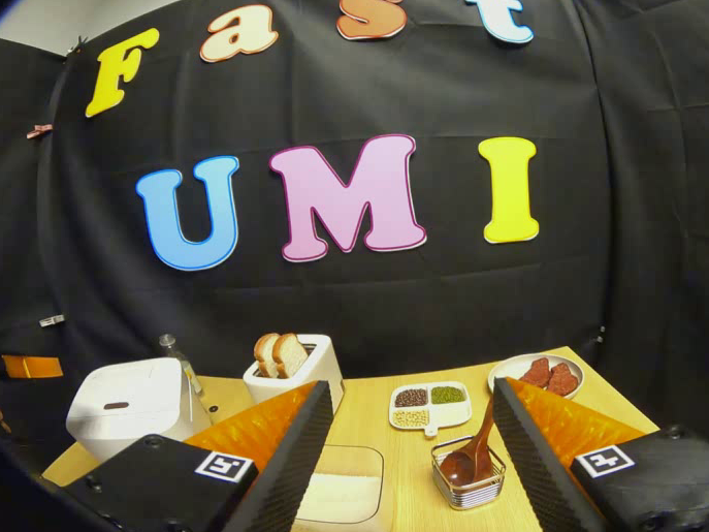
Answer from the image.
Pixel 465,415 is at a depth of 21.0 in.
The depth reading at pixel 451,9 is 27.0 in.
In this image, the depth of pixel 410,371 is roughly 34.6 in.
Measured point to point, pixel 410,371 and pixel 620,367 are 27.4 in apart.
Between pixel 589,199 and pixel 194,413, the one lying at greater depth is pixel 589,199.
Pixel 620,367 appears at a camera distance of 30.3 in.
